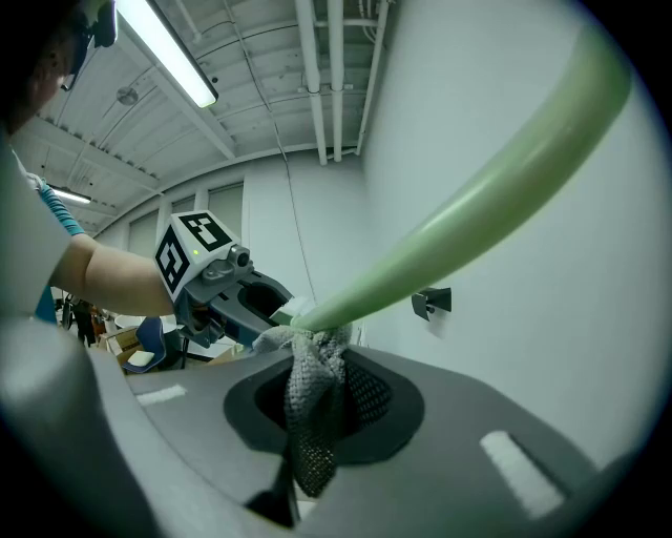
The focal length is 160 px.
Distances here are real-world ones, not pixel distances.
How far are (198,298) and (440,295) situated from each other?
0.71 m

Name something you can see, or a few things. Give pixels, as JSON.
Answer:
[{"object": "handle", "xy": [474, 195]}, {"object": "grey cloth", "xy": [312, 405]}]

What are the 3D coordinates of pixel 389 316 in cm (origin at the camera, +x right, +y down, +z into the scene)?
(48.6, 46.4, 132.5)

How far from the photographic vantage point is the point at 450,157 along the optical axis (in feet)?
1.41

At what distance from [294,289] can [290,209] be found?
93.7 cm

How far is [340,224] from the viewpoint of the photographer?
5.743 feet

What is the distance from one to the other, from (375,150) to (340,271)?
4.119ft

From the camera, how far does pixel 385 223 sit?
4.070ft

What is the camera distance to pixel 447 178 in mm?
477

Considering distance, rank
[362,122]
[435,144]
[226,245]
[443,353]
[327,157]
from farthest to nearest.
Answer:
[327,157] → [362,122] → [443,353] → [435,144] → [226,245]

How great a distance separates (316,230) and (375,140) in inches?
42.95

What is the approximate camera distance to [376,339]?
1.74m

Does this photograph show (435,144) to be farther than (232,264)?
Yes

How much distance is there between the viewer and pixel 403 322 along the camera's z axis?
101.1cm

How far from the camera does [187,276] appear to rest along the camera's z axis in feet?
0.38

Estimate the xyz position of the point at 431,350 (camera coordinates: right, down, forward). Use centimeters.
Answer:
(48.5, 43.1, 66.3)

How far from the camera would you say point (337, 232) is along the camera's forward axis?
5.739 ft

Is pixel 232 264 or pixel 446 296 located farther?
pixel 446 296
